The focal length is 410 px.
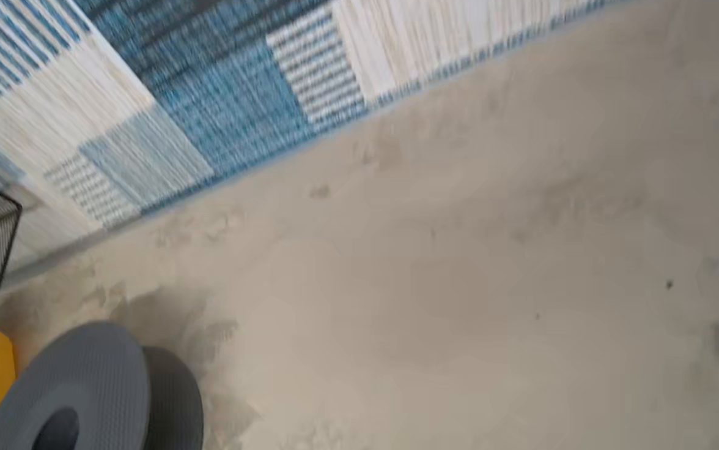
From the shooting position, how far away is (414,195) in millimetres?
386

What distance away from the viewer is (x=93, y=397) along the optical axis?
0.300 metres

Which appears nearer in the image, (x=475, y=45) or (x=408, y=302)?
(x=408, y=302)

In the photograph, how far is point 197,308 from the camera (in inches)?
15.88

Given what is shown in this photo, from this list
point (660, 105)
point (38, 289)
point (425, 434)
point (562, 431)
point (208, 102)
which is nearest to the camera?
point (562, 431)

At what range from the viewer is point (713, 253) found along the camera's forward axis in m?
0.285

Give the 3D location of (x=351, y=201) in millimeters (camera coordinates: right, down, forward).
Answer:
(-10, -19, 407)

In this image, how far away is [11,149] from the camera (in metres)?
0.461

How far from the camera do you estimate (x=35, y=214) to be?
53.3cm

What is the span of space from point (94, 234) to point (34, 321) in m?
0.139

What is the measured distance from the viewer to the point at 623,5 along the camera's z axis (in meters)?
0.427

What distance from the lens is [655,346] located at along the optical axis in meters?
0.266

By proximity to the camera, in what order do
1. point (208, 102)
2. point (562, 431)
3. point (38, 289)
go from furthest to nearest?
point (38, 289) → point (208, 102) → point (562, 431)

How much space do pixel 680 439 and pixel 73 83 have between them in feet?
1.878

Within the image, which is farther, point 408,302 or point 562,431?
point 408,302

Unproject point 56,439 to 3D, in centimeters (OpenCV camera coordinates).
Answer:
(-25.8, 17.1, 30.6)

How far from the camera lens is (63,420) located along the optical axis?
12.17 inches

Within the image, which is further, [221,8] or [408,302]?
[221,8]

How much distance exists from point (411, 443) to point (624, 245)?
0.190m

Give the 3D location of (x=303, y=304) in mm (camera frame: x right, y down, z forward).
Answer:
(-52, 67, 361)

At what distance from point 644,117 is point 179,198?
505mm

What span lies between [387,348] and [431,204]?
0.126 metres

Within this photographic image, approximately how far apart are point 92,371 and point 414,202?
0.312m
